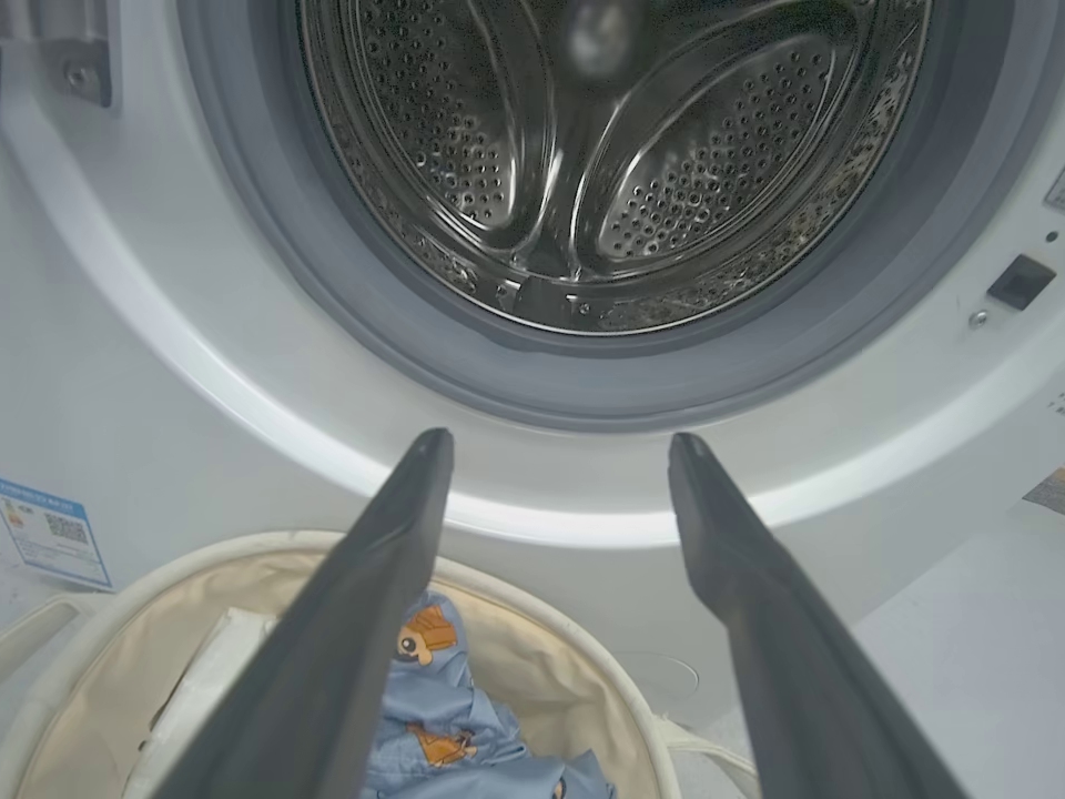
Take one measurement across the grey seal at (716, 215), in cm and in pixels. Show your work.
Real span ≈ 30.3 cm
Edge pixels: (255, 215), (993, 215)
Span in the image = 993 − 255 = 738 px
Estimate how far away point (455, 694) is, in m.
0.262
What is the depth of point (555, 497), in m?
0.320
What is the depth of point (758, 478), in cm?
30.8
